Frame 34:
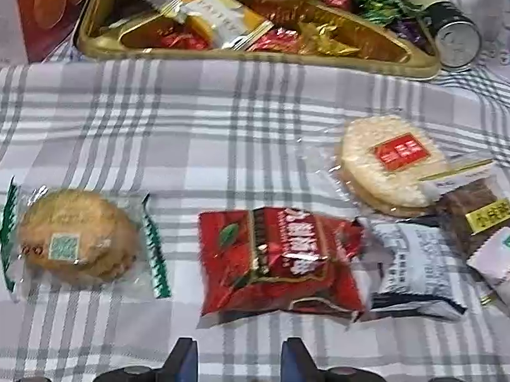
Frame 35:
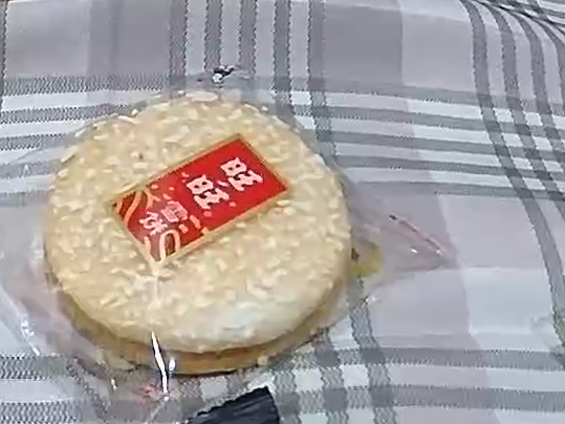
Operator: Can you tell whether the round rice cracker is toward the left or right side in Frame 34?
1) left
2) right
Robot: 2)
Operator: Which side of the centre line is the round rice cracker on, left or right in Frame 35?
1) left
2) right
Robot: 1)
